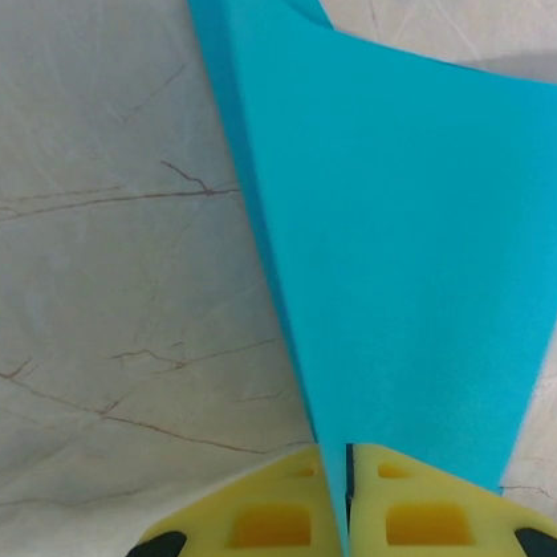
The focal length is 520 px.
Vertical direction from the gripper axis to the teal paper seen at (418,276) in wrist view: Up
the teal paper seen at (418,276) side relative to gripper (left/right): Right
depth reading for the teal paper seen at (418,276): 9.9cm
